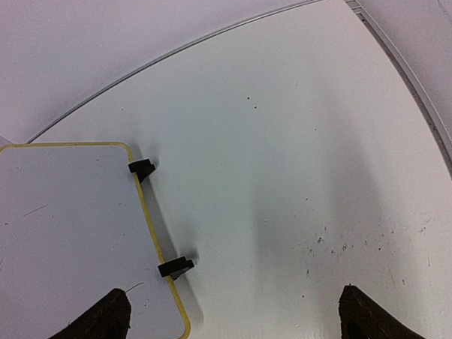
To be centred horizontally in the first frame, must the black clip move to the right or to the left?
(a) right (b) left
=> (a) right
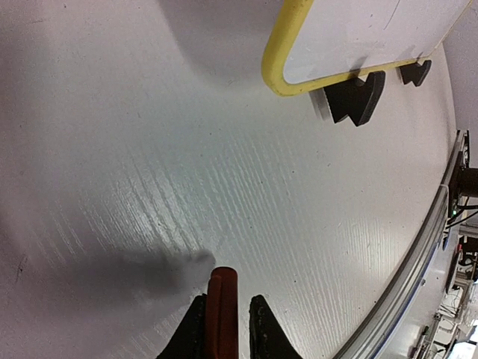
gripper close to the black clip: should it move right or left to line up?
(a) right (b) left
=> (a) right
